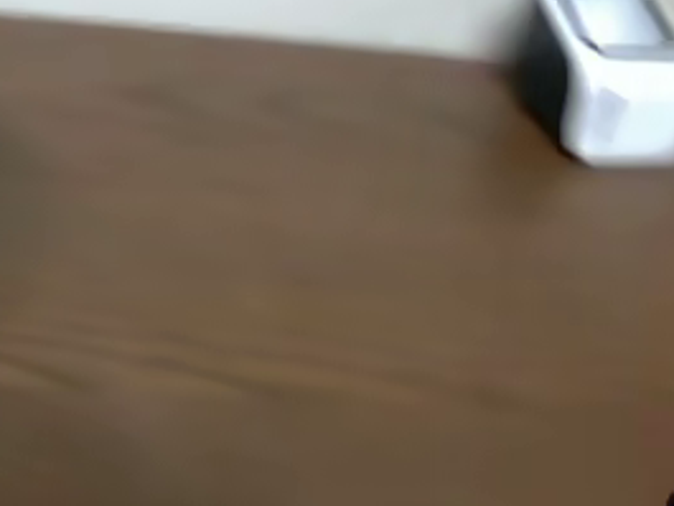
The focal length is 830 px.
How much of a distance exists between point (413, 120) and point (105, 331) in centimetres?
26.5

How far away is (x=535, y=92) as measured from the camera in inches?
21.95

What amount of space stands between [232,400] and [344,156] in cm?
19.8

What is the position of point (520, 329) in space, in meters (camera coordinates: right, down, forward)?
(0.082, 0.034, 0.376)

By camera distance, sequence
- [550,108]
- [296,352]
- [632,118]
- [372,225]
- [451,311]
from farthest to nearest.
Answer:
[550,108]
[632,118]
[372,225]
[451,311]
[296,352]

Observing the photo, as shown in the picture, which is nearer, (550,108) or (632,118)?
(632,118)

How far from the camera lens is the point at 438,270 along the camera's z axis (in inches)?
15.84

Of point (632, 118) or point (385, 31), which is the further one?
point (385, 31)

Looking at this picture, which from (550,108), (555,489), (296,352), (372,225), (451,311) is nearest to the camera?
(555,489)

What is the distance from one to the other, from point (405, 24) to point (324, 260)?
0.278 meters

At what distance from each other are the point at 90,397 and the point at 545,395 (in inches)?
7.13

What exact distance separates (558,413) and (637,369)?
0.173 ft

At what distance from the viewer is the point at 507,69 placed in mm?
614

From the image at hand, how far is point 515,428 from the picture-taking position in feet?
1.074

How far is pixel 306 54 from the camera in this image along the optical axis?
1.914 feet

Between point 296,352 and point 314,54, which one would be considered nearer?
point 296,352

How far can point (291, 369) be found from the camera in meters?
0.335

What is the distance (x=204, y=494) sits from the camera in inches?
11.14

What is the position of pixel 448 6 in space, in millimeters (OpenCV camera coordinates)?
(82, -181, 600)

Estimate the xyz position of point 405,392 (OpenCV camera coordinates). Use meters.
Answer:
(0.027, 0.055, 0.334)

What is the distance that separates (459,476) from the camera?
305 mm

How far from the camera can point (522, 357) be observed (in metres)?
0.361

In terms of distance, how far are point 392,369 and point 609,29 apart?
29.4cm
